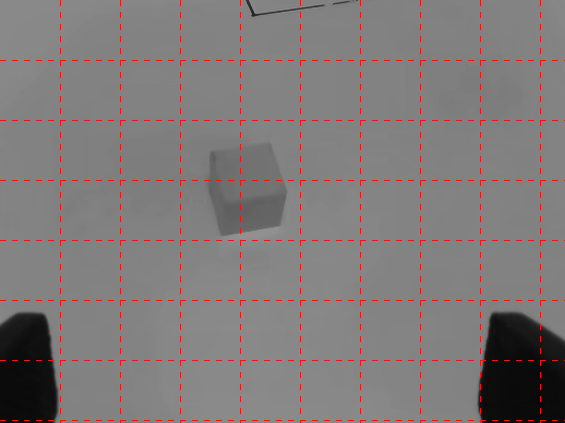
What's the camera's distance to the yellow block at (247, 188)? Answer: 289 mm
